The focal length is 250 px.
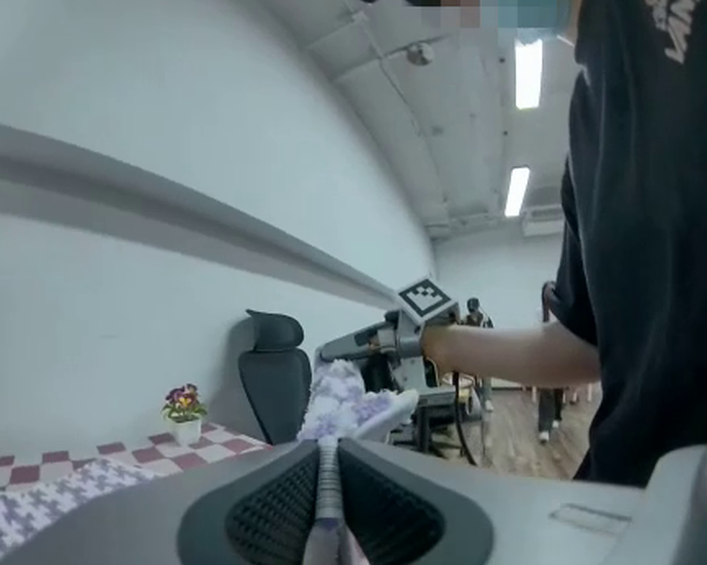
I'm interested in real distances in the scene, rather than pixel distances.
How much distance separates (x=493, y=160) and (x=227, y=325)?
3799mm

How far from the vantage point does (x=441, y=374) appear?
28.5 cm

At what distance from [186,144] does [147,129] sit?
13.2 cm

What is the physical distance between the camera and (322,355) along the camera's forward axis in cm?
31.9

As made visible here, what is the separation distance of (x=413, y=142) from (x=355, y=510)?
3.312 meters

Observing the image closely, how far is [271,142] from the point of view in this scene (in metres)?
1.018

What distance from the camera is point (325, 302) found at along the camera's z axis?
1479mm

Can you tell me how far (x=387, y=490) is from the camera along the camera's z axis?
0.207ft

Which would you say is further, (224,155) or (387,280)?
(387,280)

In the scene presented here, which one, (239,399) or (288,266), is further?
(288,266)

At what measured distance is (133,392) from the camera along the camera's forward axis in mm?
486

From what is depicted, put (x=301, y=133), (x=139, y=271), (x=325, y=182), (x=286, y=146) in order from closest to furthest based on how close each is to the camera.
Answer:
1. (x=139, y=271)
2. (x=286, y=146)
3. (x=301, y=133)
4. (x=325, y=182)

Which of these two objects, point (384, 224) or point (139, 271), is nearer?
point (139, 271)

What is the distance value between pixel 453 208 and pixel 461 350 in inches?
175.57

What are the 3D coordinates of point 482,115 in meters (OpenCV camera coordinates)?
(1.461, -1.899, 2.428)

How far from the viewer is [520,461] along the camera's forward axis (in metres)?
1.497

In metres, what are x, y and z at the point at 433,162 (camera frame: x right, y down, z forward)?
(1.072, -1.606, 3.148)

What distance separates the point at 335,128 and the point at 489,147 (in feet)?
7.541

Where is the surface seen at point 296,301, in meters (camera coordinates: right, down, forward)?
(-0.293, 0.093, 1.236)

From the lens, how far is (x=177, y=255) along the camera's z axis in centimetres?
70.6

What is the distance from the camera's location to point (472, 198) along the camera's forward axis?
393.4 centimetres

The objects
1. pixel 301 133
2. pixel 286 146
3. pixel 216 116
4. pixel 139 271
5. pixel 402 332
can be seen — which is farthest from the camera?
pixel 301 133

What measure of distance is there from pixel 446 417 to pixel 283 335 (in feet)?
4.617
